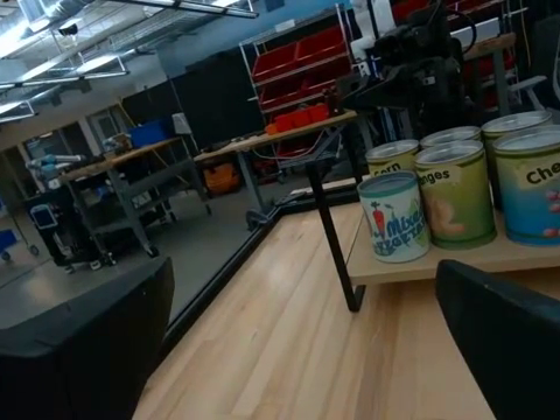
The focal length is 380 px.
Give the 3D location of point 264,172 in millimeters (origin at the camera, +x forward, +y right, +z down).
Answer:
(4971, -208, -496)

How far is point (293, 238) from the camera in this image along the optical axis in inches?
28.31

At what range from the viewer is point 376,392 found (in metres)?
0.32

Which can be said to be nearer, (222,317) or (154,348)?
(154,348)

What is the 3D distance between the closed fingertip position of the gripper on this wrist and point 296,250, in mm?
550

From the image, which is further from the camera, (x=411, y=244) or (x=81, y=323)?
(x=411, y=244)

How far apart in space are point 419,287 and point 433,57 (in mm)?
331

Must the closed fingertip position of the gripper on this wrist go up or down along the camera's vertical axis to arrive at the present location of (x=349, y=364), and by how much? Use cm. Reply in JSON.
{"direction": "down", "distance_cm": 12.7}

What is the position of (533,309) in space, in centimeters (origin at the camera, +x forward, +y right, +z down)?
(7.4, 5.0, 2.0)

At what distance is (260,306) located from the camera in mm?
513

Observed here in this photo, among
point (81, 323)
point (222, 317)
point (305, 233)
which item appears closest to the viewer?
point (81, 323)

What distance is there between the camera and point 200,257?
10.954 ft

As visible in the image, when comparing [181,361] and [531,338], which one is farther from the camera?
[181,361]

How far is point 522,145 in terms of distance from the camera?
0.35 metres

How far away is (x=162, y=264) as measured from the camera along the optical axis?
10.0cm

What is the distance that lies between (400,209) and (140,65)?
5722 mm

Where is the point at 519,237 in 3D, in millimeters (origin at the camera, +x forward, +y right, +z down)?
(379, 243, 28)

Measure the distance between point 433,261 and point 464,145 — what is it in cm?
13.1

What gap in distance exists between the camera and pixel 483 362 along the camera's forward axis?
88mm

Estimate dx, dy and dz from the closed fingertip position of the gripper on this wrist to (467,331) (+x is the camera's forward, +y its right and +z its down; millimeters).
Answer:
(-15, 37, 10)

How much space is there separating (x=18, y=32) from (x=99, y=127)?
4.734 ft

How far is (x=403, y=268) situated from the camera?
1.327ft

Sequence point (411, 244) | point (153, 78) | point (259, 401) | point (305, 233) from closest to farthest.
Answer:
point (259, 401) < point (411, 244) < point (305, 233) < point (153, 78)

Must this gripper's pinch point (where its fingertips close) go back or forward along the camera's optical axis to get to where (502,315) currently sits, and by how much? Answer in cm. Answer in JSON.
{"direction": "back", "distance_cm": 2.7}

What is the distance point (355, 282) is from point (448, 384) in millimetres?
147

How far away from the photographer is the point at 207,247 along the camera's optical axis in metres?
3.53

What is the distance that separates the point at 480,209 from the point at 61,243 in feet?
15.30
